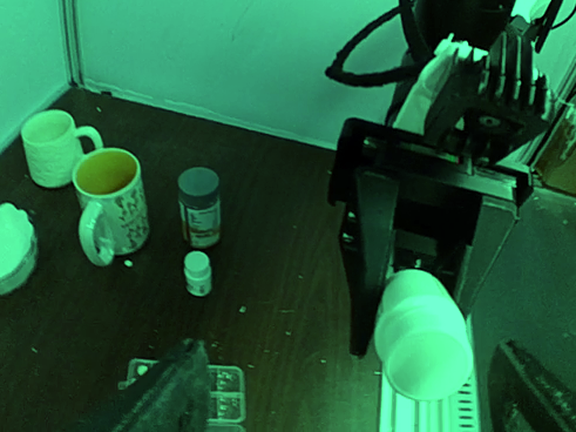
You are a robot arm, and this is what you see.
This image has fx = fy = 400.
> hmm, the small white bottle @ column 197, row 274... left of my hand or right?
Left!
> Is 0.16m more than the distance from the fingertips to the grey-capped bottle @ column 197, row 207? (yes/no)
No.
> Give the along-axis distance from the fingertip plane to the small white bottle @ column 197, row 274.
About 0.271m, forward only.
